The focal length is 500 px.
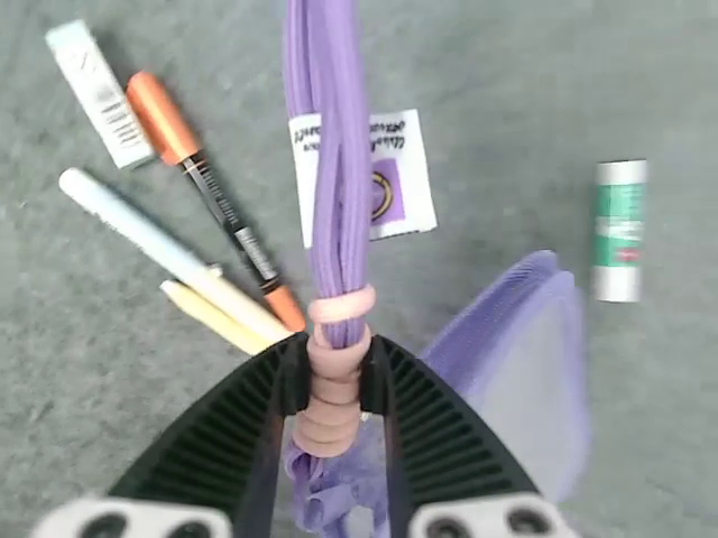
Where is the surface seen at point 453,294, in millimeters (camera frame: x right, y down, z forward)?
(48, 14, 290)

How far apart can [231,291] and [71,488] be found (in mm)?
125

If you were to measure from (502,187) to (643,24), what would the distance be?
5.06 inches

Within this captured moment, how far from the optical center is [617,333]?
1.057ft

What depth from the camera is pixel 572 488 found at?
0.328 meters

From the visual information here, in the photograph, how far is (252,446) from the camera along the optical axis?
9.3 centimetres

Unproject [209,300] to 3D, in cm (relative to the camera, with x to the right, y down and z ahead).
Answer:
(-8.0, 1.5, 25.2)

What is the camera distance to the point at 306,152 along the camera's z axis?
11.1 centimetres

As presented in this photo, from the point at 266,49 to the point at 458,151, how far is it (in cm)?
11.2

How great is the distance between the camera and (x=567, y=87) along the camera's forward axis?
0.289 meters

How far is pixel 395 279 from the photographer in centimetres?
27.9

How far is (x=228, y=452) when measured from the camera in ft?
0.298

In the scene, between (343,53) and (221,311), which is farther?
(221,311)

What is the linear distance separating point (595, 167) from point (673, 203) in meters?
0.063

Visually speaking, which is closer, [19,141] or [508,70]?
[19,141]

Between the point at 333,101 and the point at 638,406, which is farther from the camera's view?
the point at 638,406

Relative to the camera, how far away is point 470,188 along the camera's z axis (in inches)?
11.16

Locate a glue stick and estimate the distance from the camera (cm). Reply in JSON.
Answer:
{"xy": [619, 230], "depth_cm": 30.0}
